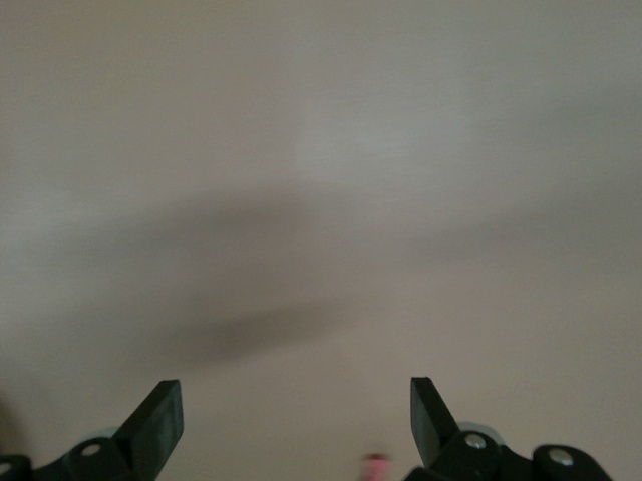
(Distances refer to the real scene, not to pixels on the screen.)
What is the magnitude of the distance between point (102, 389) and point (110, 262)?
0.110 metres

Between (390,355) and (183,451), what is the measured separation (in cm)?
19.8

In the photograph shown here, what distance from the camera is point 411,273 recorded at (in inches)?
12.54

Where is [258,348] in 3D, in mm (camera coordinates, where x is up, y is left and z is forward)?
(-88, 54, 322)

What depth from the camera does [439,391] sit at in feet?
1.102

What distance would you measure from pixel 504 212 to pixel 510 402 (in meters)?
0.170

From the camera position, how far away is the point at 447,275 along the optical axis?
12.62 inches

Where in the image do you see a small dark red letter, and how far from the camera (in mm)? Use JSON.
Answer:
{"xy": [376, 465], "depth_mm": 344}

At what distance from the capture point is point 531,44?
294mm

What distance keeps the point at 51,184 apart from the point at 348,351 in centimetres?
26.8

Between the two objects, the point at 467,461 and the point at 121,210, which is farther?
the point at 121,210

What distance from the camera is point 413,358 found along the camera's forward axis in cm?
33.1

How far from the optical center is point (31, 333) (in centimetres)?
31.2

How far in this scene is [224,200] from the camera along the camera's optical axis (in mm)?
301

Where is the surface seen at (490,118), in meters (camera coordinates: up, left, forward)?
(0.097, -0.130, 0.301)

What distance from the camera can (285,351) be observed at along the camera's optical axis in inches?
12.74

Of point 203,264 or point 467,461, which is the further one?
point 203,264

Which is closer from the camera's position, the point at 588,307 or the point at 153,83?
the point at 153,83
